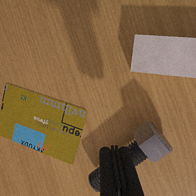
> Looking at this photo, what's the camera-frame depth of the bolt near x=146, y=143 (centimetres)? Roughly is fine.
12 centimetres
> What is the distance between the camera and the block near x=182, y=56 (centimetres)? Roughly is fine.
11 centimetres
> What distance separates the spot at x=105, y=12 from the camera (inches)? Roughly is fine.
5 inches
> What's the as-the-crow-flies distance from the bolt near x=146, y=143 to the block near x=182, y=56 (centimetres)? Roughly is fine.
6 centimetres
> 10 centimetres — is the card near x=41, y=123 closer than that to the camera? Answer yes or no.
no
